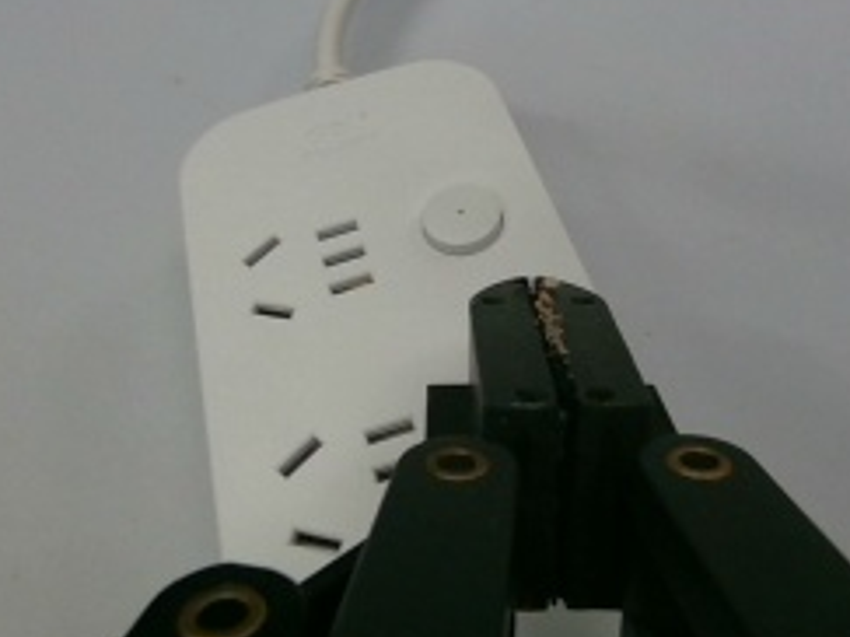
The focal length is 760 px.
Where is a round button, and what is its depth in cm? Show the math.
Pixel: (466, 208)
Endpoints: (425, 220), (501, 220)
Span in the image = 501 - 425 = 76 px
Physical span ~ 1.4 cm
Depth = focal length * physical span / span in the image = 760 * 1.4 / 76 = 14.0 cm
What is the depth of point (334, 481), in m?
0.113
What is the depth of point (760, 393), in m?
0.145
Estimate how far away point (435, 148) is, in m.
0.146
